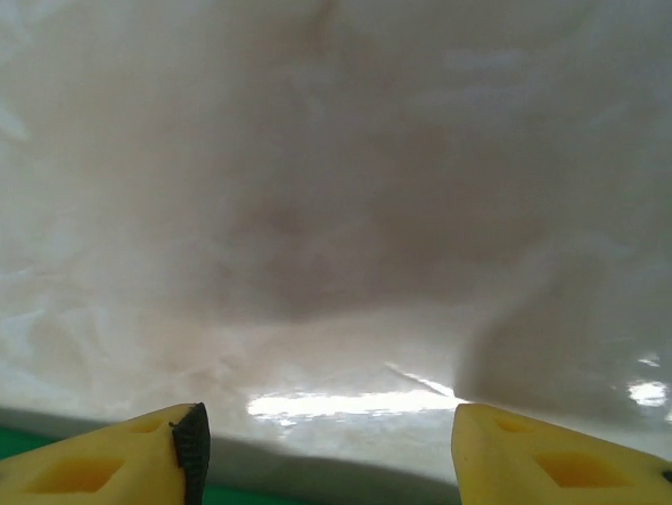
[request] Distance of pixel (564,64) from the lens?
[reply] Estimated at 7.9 cm.
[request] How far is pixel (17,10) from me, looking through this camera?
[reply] Pixel (17,10) sits about 10.5 cm away.
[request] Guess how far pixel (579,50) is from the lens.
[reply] 7.8 cm, roughly.
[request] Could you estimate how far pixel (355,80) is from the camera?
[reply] 8.9 cm, roughly.
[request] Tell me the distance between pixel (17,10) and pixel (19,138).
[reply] My estimate is 3.0 cm.
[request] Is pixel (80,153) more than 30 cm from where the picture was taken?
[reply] nope
